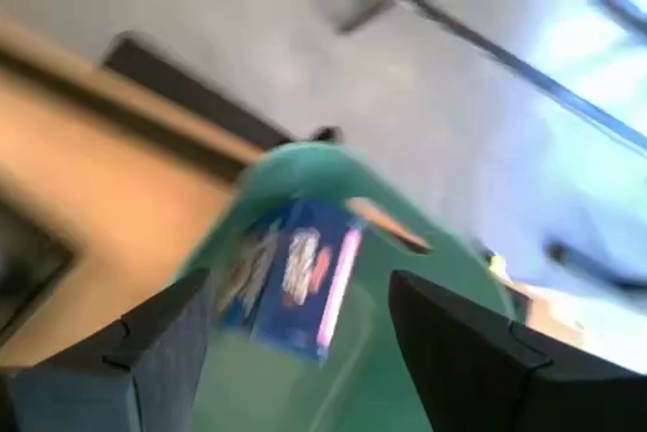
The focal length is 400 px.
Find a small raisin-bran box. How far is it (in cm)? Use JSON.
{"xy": [282, 300], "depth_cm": 18.4}
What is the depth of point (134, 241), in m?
0.292
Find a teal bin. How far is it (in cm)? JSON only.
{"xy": [273, 398], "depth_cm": 29.7}
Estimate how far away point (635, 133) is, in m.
1.842
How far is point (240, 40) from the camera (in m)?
1.279
